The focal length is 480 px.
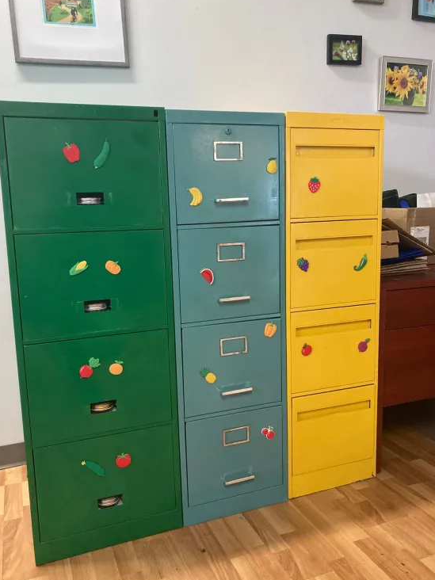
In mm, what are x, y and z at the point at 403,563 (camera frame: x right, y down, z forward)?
(584, 859, 1519)

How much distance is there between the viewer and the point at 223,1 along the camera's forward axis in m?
2.13

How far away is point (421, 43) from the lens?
2.52m

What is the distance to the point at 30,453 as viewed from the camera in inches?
59.5

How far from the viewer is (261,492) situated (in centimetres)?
183

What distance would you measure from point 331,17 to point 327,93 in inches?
13.3

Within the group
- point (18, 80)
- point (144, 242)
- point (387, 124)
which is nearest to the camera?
point (144, 242)

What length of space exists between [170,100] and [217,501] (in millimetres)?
1659

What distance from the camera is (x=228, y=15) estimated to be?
7.03 ft

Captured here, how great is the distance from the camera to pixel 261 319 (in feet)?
5.76

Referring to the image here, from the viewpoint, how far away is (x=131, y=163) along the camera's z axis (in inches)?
59.7

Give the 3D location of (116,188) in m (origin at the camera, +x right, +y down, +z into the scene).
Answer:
(-0.32, -0.32, 1.51)

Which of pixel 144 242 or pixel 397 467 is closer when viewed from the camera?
pixel 144 242

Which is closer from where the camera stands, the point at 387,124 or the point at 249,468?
the point at 249,468

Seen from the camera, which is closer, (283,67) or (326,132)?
(326,132)

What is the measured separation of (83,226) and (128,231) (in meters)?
0.14

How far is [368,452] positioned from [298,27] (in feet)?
6.32

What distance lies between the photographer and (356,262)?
72.6 inches

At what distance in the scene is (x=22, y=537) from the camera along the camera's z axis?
1.70 m

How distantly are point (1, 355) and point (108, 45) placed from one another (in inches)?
54.6

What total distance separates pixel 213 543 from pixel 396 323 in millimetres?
1072

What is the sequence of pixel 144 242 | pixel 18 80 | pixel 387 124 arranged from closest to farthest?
1. pixel 144 242
2. pixel 18 80
3. pixel 387 124

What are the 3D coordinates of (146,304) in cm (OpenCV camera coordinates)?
(-24, 5, 159)
